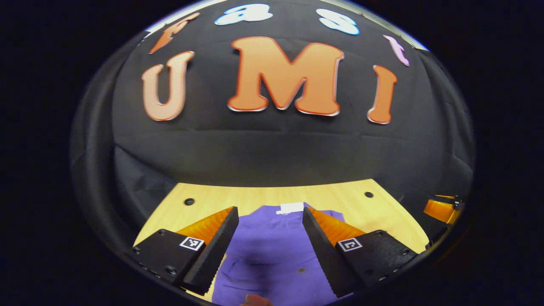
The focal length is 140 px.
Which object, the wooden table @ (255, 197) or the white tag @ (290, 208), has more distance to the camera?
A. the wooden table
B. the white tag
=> A
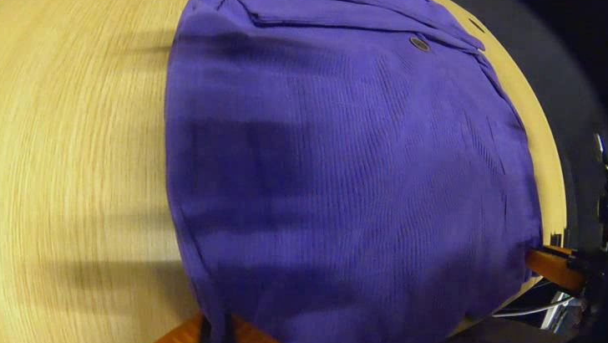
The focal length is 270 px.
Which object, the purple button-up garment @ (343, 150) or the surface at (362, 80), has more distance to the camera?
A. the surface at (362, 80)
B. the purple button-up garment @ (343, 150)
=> A
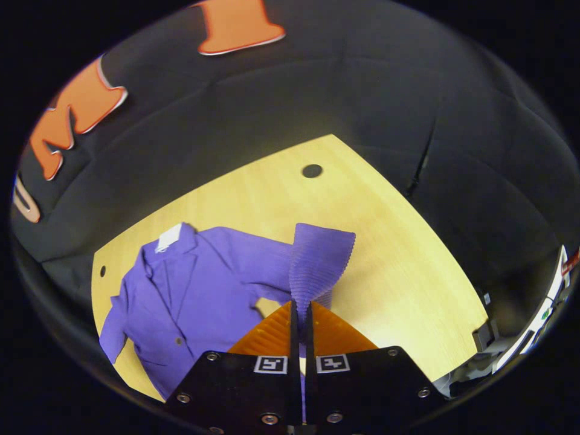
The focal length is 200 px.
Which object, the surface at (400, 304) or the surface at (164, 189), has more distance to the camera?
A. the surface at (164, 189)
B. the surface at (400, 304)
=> A
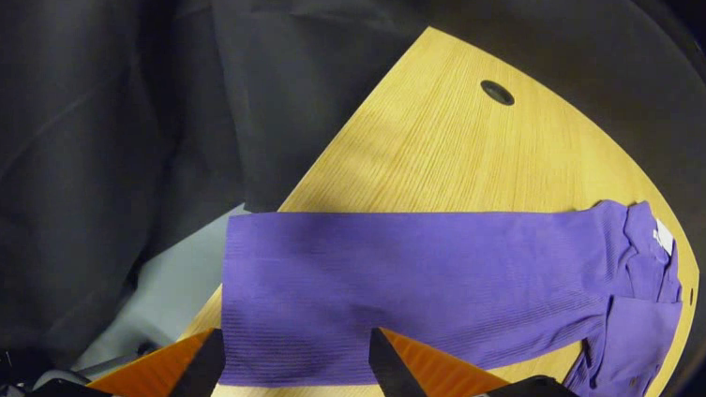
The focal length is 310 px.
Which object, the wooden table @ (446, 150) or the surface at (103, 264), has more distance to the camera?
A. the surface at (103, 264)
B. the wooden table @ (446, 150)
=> A
